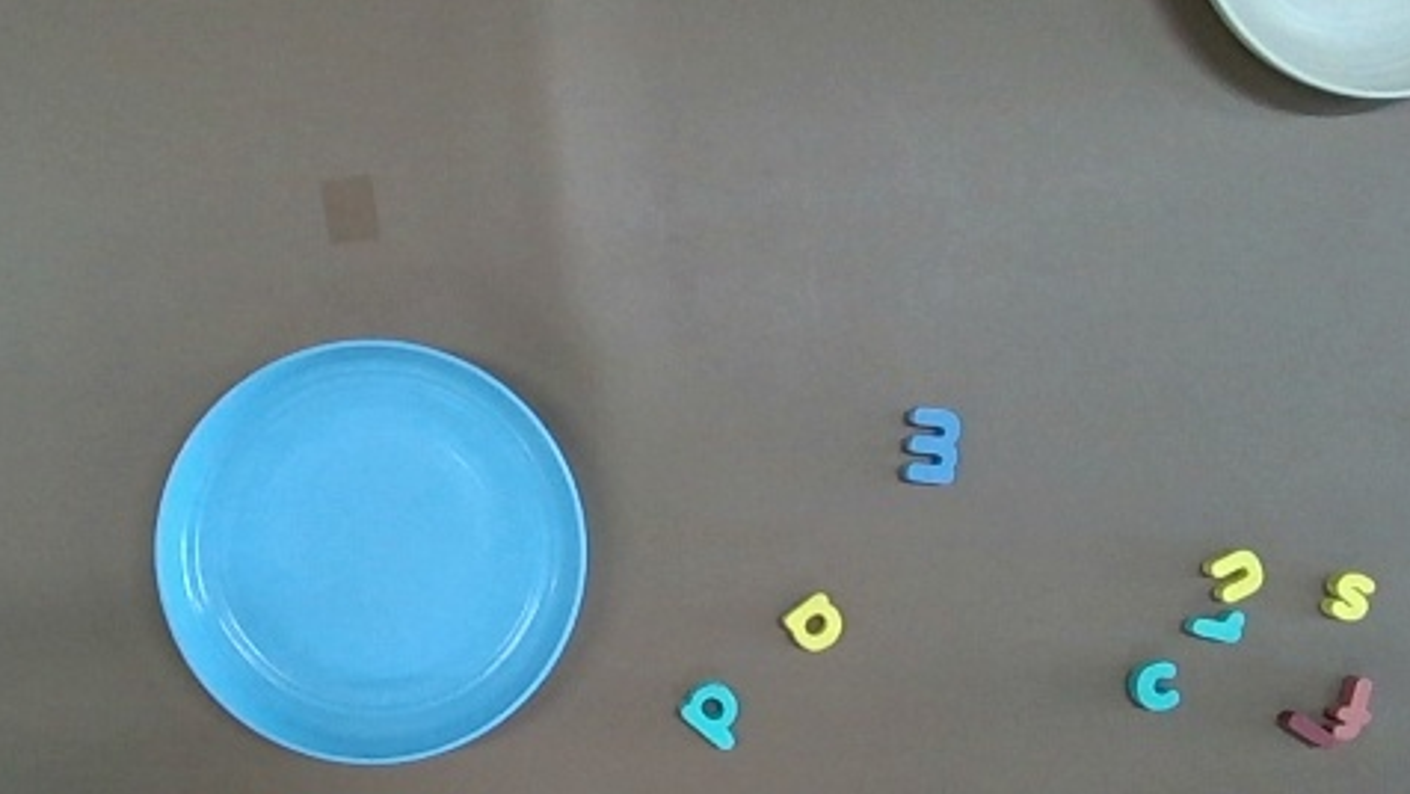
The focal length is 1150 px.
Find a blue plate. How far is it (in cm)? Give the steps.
Position in the image: (371, 516)
Edges: (155, 552), (585, 552)
Apparent span = 585 − 155 = 430 px
Actual span ≈ 19.8 cm
Depth = focal length × actual span / apparent span = 1150 × 19.8 / 430 = 53.0 cm
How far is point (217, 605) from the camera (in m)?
0.541
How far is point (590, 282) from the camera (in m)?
0.549
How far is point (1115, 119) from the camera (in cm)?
55.7
